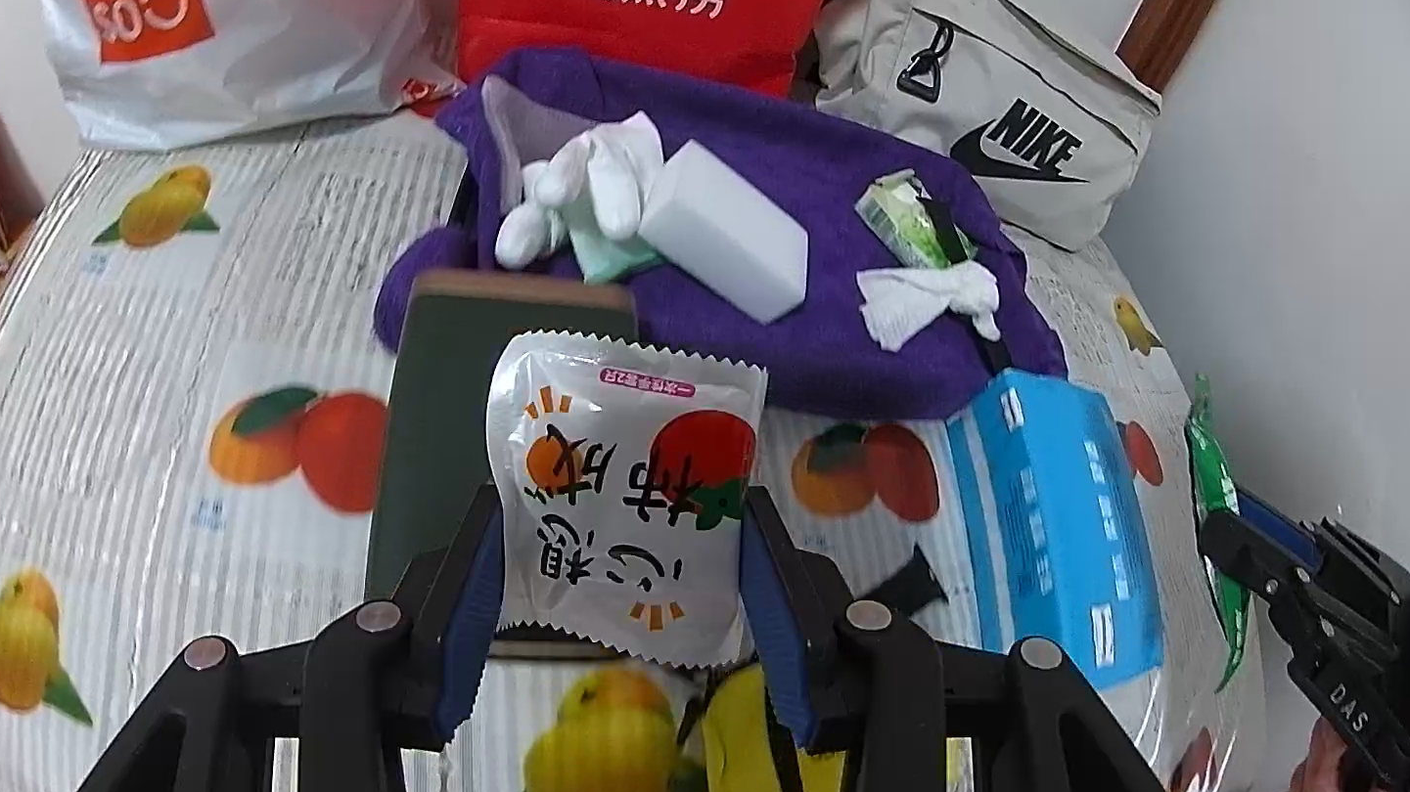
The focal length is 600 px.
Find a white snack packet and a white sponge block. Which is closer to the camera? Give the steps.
White snack packet: pixel (627, 502), depth ≈ 11.2 cm
White sponge block: pixel (725, 228), depth ≈ 25.9 cm
Comparison: 11.2 < 25.9
Closer: white snack packet
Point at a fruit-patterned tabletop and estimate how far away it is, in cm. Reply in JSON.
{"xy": [143, 374], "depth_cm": 20.9}
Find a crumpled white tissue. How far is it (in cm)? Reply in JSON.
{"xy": [926, 296], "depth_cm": 30.7}
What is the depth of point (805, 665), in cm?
6.8
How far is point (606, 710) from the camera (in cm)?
18.2
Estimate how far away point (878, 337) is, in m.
0.30
